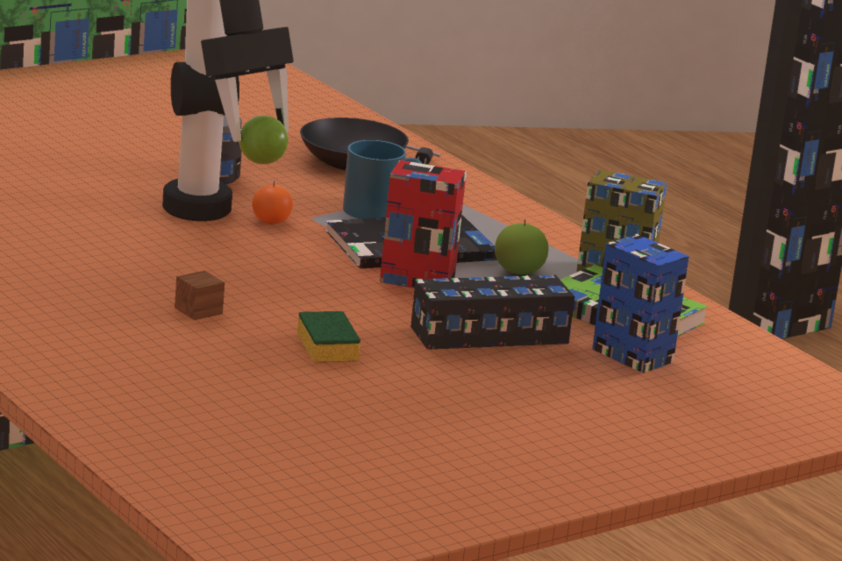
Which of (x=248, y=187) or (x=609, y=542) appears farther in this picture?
(x=609, y=542)

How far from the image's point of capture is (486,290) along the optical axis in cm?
356.8

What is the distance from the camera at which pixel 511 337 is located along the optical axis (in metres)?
3.576

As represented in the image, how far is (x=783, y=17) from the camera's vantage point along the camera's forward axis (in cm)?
526.1

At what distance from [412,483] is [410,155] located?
1.205m

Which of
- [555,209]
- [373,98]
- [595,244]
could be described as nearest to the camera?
[595,244]

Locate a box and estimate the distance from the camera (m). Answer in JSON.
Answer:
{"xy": [492, 311], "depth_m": 3.551}

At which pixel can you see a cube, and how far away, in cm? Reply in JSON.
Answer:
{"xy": [199, 294], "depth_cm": 355.1}

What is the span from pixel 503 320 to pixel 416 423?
0.982 ft

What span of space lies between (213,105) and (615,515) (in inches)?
41.32

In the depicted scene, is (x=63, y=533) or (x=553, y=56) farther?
(x=553, y=56)

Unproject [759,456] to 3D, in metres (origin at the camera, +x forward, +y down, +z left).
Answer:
(3.329, 0.228, -0.439)

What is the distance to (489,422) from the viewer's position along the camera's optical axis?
3.348 meters

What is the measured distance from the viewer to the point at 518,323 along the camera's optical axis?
3.571 metres

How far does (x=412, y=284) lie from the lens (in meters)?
3.741

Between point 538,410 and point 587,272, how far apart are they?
44.9 centimetres

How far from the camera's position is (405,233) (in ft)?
12.189

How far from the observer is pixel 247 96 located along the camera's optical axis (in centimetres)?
448.0

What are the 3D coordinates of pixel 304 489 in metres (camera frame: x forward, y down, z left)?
(3.121, 0.255, 0.142)
